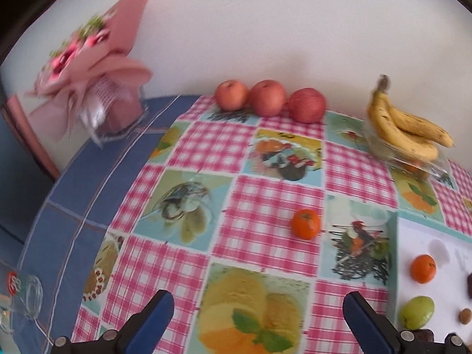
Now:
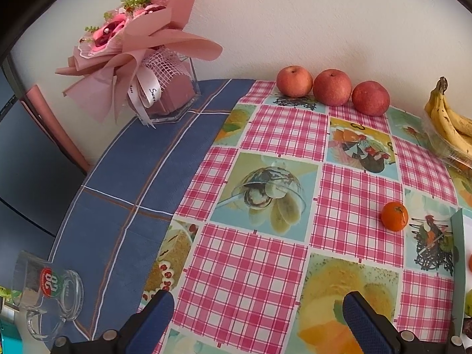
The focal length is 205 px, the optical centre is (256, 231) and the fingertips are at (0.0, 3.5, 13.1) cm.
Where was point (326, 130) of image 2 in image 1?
[249, 142]
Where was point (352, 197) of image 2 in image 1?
[263, 207]
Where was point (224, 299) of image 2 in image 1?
[138, 302]
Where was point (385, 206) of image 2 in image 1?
[296, 214]
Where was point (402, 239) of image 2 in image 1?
[318, 247]
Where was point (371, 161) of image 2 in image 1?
[291, 169]
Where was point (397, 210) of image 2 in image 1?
[304, 217]
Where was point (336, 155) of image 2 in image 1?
[253, 166]
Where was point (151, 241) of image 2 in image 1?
[91, 250]
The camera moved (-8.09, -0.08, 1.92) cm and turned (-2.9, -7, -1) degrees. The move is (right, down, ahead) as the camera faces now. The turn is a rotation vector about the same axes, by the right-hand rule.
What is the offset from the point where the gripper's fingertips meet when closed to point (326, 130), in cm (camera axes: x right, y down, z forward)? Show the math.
Same point in image 1: (249, 142)
Lens distortion: too large to triangulate
Depth by eye ≈ 28.1 cm
Right of the camera ≈ 11.0 cm
Down from the camera ≈ -16.0 cm
Offset = (right, down, depth) - fingertips = (11.0, -16.0, 28.1) - (0.0, 3.5, 13.1) = (11.0, -19.5, 15.0) cm
Between the fingers? no
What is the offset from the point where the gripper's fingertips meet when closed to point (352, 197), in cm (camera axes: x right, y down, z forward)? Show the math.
Same point in image 1: (263, 207)
Lens distortion: too large to triangulate
Depth by eye ≈ 23.6 cm
Right of the camera ≈ 12.2 cm
Down from the camera ≈ -4.3 cm
Offset = (right, down, depth) - fingertips = (12.2, -4.3, 23.6) - (0.0, 3.5, 13.1) = (12.2, -7.8, 10.5) cm
Between the fingers? no
